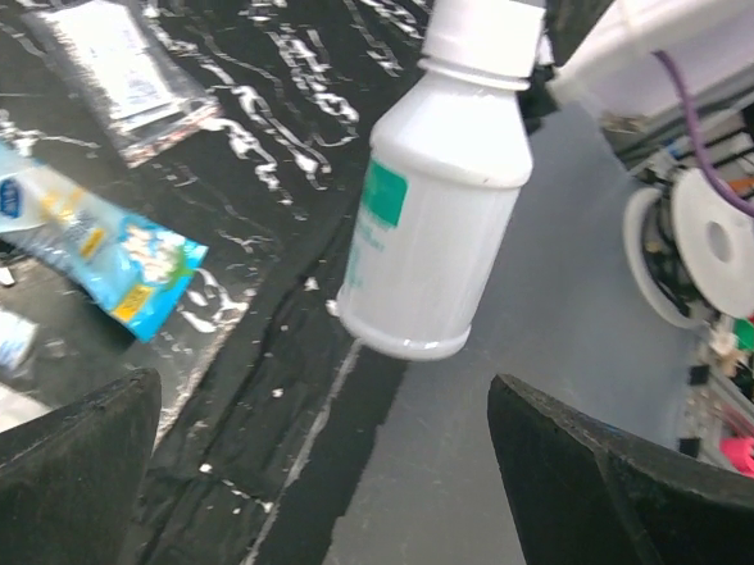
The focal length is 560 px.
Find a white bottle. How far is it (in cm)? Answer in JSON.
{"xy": [450, 159], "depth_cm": 13.8}
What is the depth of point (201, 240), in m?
0.426
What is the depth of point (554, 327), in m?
0.606
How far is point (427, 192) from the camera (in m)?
0.145
